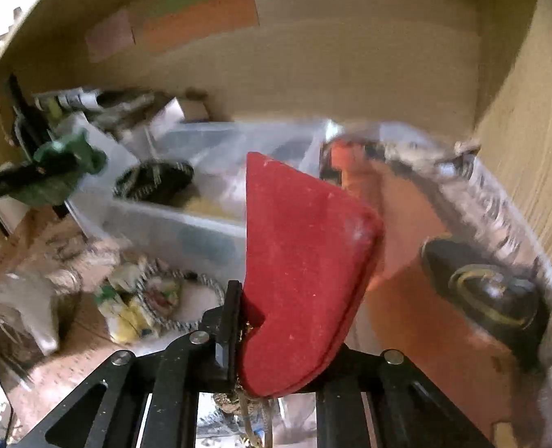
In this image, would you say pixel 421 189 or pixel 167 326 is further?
pixel 421 189

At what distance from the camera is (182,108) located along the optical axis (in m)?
0.33

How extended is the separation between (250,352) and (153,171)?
0.25 meters

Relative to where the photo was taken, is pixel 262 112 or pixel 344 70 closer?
pixel 344 70

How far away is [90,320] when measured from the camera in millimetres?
166

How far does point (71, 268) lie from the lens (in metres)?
0.22

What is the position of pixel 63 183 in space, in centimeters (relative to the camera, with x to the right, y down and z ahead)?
(-19.0, -3.8, 16.4)

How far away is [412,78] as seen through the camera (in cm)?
26.4

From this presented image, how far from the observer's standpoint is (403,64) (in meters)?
0.26

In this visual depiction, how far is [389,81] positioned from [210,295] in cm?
34.0

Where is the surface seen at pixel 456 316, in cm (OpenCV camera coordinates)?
(13.4, 6.6, 14.0)

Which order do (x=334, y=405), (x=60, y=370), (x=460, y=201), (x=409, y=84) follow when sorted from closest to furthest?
(x=334, y=405) → (x=60, y=370) → (x=460, y=201) → (x=409, y=84)

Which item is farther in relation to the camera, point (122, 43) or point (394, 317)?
point (122, 43)

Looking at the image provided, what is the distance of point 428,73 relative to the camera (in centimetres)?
25.0

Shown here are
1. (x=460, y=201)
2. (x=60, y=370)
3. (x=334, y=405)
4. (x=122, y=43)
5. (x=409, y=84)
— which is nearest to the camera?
(x=334, y=405)

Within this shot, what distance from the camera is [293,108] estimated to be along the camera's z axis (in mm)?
352

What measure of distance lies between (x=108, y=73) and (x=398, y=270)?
23.21 inches

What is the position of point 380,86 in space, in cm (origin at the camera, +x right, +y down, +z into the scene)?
(14.8, -19.0, 29.0)

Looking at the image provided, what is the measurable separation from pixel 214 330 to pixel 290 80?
0.35m

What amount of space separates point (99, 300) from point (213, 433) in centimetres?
14.3

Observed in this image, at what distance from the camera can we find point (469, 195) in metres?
0.25

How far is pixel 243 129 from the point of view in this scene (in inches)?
10.51

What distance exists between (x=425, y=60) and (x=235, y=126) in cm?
27.3
